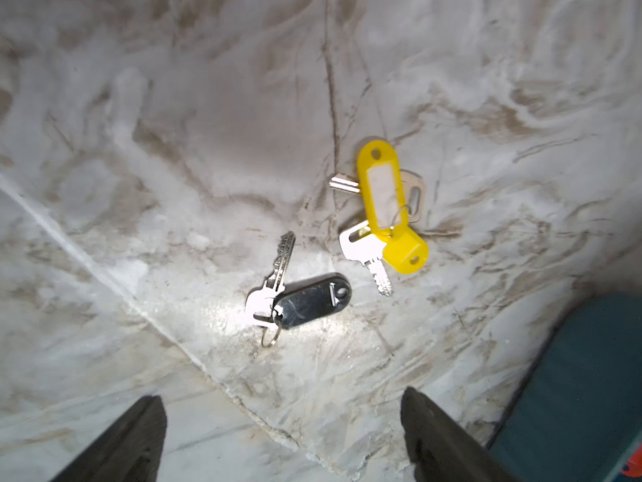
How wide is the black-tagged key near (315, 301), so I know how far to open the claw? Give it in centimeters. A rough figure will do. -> 2 centimeters
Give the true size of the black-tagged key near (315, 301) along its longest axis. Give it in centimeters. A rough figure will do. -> 5 centimeters
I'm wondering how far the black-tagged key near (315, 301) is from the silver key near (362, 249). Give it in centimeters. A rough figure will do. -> 4 centimeters
